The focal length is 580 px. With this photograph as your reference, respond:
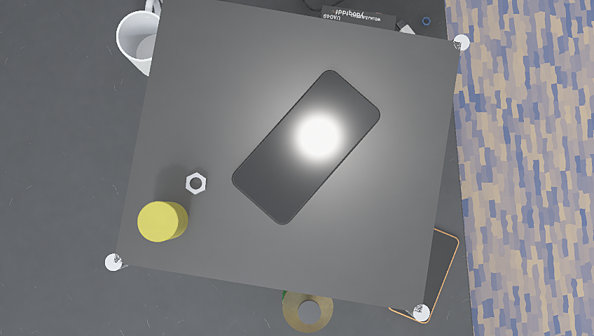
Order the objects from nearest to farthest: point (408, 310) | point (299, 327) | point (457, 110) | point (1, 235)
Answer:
point (408, 310) < point (299, 327) < point (1, 235) < point (457, 110)

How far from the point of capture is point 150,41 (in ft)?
2.96

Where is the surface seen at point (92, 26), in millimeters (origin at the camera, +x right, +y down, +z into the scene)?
(-322, -222, 904)

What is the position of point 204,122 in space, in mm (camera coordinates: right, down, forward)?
(-94, -47, 590)

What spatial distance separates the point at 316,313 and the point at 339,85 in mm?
316

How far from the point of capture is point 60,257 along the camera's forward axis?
0.88m

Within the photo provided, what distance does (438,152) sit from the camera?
594 millimetres

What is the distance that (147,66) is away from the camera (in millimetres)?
829

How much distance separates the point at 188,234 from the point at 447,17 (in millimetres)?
1268

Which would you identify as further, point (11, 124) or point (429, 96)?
point (11, 124)

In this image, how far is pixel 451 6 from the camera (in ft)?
5.33

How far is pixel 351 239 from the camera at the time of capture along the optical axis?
0.59 m

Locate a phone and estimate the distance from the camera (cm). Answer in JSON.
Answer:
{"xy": [305, 147], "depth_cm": 58.3}

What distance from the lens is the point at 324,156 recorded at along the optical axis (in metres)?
0.58

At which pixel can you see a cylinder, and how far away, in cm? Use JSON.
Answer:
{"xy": [162, 220], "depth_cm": 52.3}

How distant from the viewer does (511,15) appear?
162.7 centimetres

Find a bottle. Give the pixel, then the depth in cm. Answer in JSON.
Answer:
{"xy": [306, 311], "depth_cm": 74.4}

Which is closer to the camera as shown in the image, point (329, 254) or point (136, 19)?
point (329, 254)

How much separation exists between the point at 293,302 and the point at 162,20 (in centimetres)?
39.9

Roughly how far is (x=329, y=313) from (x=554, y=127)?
1.11 metres

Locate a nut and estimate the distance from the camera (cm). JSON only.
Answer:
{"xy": [189, 183], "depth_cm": 57.5}
